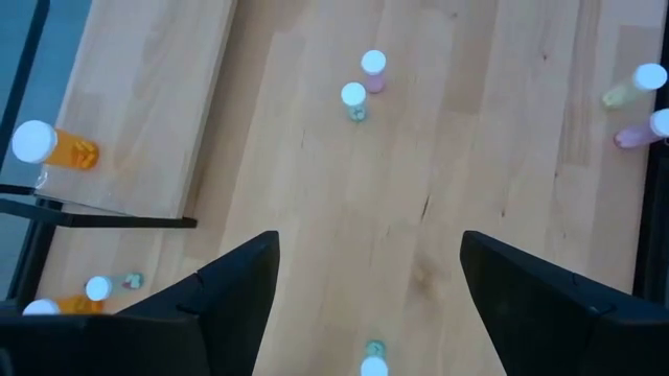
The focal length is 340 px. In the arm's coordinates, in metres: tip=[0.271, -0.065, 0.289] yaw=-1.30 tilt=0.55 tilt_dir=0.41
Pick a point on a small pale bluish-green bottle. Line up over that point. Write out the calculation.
Small pale bluish-green bottle: at (374, 360)
Where the gripper would land: (369, 257)
Error right in the picture ≈ 0.003 m
Error up in the picture ≈ -0.101 m
Picture right, in the arm's axes = (cos(yaw), sin(yaw)) = (cos(-1.30), sin(-1.30)) = (0.267, -0.964)
Picture up, in the arm's axes = (-sin(yaw), cos(yaw)) = (0.964, 0.267)
Move = error right × picture right + error up × picture up = 0.003 × (0.267, -0.964) + (-0.101) × (0.964, 0.267) = (-0.097, -0.030) m
Target = tip + move = (0.271, -0.065) + (-0.097, -0.030) = (0.174, -0.095) m
Length of the move = √((-0.097)² + (-0.030)²) = 0.102 m
Lined up before moving (within 0.02 m)? 0.102 ≥ 0.02, so no
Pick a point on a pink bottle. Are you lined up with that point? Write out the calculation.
Pink bottle: at (372, 63)
Where the gripper would land: (369, 257)
Error right in the picture ≈ 0.009 m
Error up in the picture ≈ 0.210 m
Picture right, in the arm's axes = (cos(yaw), sin(yaw)) = (cos(-1.30), sin(-1.30)) = (0.267, -0.964)
Picture up, in the arm's axes = (-sin(yaw), cos(yaw)) = (0.964, 0.267)
Move = error right × picture right + error up × picture up = 0.009 × (0.267, -0.964) + 0.210 × (0.964, 0.267) = (0.205, 0.047) m
Target = tip + move = (0.271, -0.065) + (0.205, 0.047) = (0.476, -0.018) m
Length of the move = √(0.205² + 0.047²) = 0.210 m
Lined up (within 0.02 m)? 0.210 ≥ 0.02, so no
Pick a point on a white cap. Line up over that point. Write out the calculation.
White cap: at (649, 77)
Where the gripper would land: (369, 257)
Error right in the picture ≈ 0.282 m
Error up in the picture ≈ 0.173 m
Picture right, in the arm's axes = (cos(yaw), sin(yaw)) = (cos(-1.30), sin(-1.30)) = (0.267, -0.964)
Picture up, in the arm's axes = (-sin(yaw), cos(yaw)) = (0.964, 0.267)
Move = error right × picture right + error up × picture up = 0.282 × (0.267, -0.964) + 0.173 × (0.964, 0.267) = (0.242, -0.226) m
Target = tip + move = (0.271, -0.065) + (0.242, -0.226) = (0.513, -0.291) m
Length of the move = √(0.242² + (-0.226)²) = 0.331 m
Lined up before moving (within 0.02 m)? 0.331 ≥ 0.02, so no
